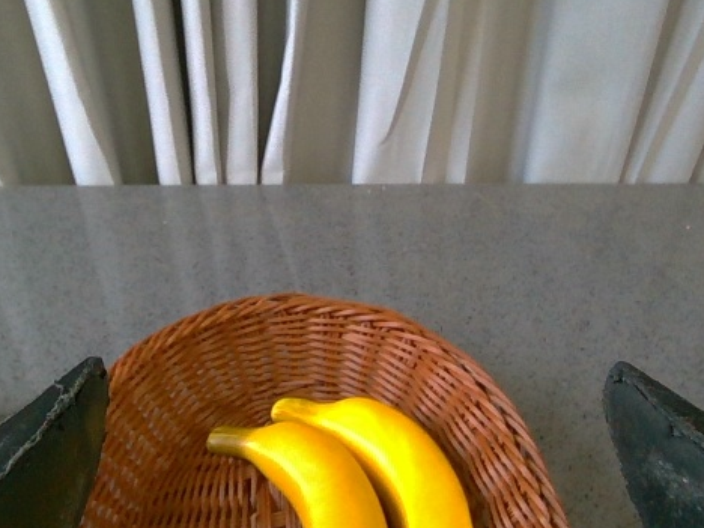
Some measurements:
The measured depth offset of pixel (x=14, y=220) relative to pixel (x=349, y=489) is 28.1 centimetres.
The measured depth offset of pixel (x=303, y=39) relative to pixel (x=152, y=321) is 7.9 centimetres.
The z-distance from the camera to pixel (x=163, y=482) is 32.7 centimetres.
